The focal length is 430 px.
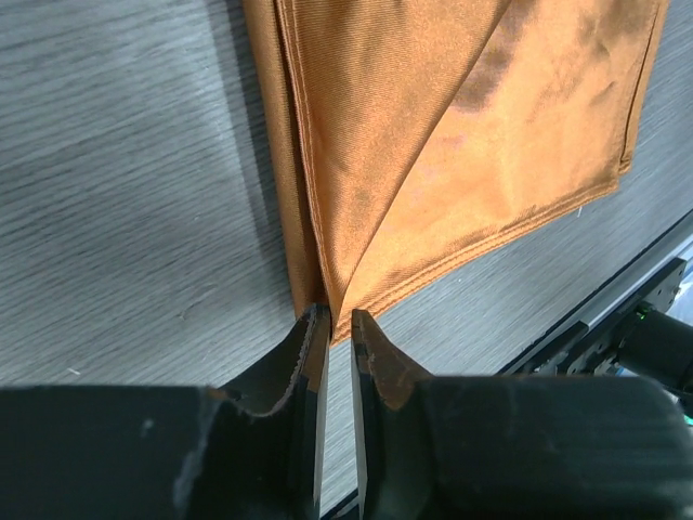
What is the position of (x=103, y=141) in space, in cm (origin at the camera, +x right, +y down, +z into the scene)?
(-6.4, -3.2, 11.0)

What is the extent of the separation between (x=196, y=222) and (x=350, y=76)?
68mm

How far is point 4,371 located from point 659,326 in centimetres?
45.4

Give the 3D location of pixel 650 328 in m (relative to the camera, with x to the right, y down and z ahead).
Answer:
(0.271, 0.059, 0.376)

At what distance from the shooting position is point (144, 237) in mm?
127

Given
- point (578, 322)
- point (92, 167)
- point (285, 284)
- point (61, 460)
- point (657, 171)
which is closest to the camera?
point (61, 460)

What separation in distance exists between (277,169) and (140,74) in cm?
4.7

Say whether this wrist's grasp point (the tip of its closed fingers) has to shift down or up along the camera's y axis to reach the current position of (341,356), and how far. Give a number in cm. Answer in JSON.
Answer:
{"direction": "down", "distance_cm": 2.6}

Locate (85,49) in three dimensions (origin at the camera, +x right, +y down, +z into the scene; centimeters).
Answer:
(-6.3, -5.1, 10.1)

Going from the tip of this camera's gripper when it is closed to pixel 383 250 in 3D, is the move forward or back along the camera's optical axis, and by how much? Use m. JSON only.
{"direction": "forward", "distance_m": 0.033}

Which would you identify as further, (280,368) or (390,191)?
(390,191)

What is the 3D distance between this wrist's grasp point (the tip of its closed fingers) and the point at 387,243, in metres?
0.047

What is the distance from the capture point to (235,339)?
161 millimetres

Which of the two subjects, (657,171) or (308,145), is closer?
(308,145)

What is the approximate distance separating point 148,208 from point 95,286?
0.028m

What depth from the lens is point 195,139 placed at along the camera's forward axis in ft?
0.405

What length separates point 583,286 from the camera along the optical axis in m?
0.332

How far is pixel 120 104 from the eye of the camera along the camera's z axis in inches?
4.30

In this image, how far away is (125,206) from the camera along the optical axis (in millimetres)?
120

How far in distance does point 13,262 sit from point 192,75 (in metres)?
0.068

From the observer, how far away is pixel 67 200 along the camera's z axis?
11.1 centimetres

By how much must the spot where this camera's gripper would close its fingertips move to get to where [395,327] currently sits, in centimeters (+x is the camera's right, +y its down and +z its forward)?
(2.8, 1.5, 6.5)

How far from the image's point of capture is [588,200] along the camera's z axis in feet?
0.874

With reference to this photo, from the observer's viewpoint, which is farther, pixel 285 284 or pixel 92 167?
pixel 285 284

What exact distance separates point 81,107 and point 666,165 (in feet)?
1.277

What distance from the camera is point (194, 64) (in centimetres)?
11.5

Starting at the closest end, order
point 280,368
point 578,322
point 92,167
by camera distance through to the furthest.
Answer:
point 280,368, point 92,167, point 578,322
